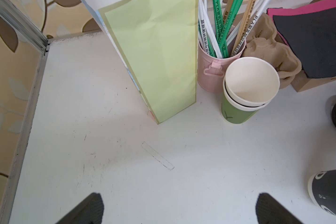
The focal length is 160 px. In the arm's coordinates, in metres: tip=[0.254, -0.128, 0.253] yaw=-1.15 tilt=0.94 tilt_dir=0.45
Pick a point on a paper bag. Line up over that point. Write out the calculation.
Paper bag: at (157, 51)
Spot straight below the gripper: (183, 200)
Error right in the picture ≈ -0.031 m
Error up in the picture ≈ 0.166 m
Picture right, in the arm's axes = (cos(yaw), sin(yaw)) = (cos(-1.15), sin(-1.15)) = (0.408, -0.913)
Picture up, in the arm's axes = (-sin(yaw), cos(yaw)) = (0.913, 0.408)
Move = error right × picture right + error up × picture up = -0.031 × (0.408, -0.913) + 0.166 × (0.913, 0.408) = (0.139, 0.096) m
Target = tip + move = (0.254, -0.128) + (0.139, 0.096) = (0.393, -0.032) m
Distance to move = √(0.139² + 0.096²) = 0.169 m
Lined up already (within 0.02 m)? 0.169 ≥ 0.02, so no
